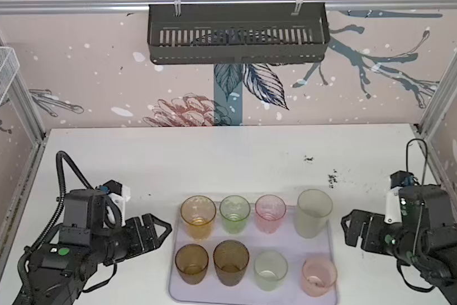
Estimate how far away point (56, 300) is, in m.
0.52
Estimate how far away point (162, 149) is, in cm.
124.0
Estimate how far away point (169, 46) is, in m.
0.94
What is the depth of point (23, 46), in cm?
105.0
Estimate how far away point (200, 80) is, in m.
1.13
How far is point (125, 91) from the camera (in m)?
1.17
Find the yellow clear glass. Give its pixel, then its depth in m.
(197, 212), 0.953 m
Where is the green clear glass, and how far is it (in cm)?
(234, 210), 100.2 cm
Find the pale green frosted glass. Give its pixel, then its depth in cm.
(314, 206), 93.1 cm
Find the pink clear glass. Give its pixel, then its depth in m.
(270, 212), 1.021 m
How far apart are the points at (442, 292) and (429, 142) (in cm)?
81.9
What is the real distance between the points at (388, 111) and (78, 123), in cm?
93.6
